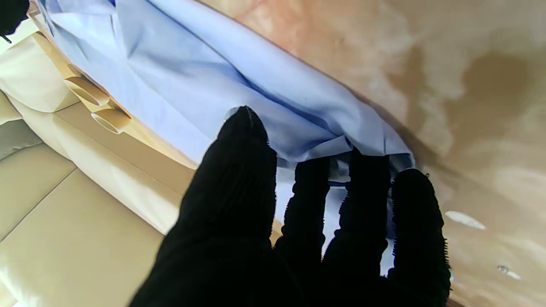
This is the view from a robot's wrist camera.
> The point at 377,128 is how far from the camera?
approximately 11 cm
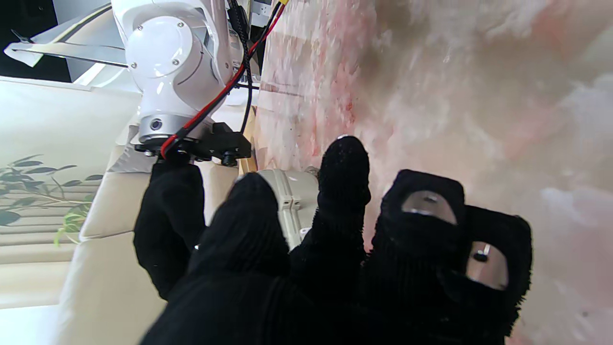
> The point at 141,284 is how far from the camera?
approximately 51 cm
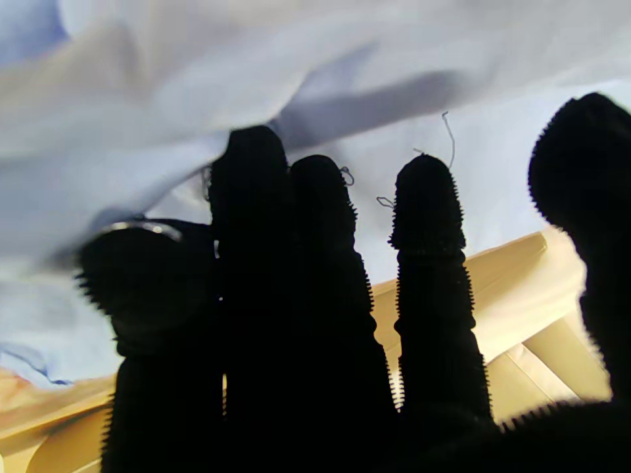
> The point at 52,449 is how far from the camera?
approximately 37 cm
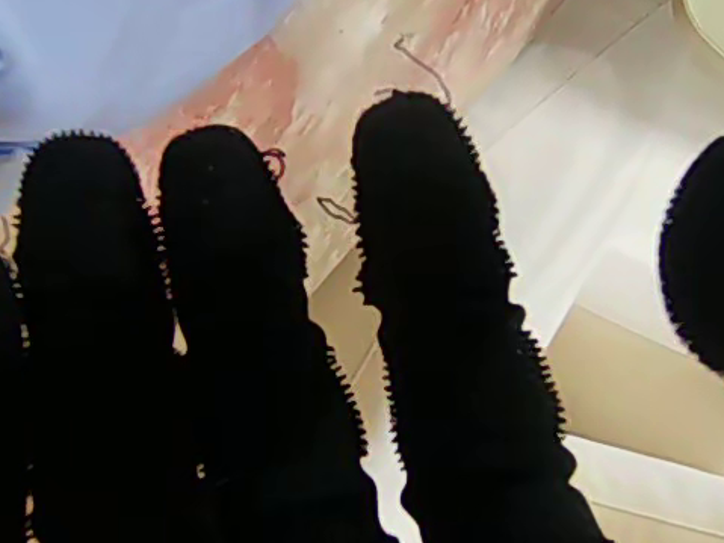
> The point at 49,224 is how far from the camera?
approximately 10 cm
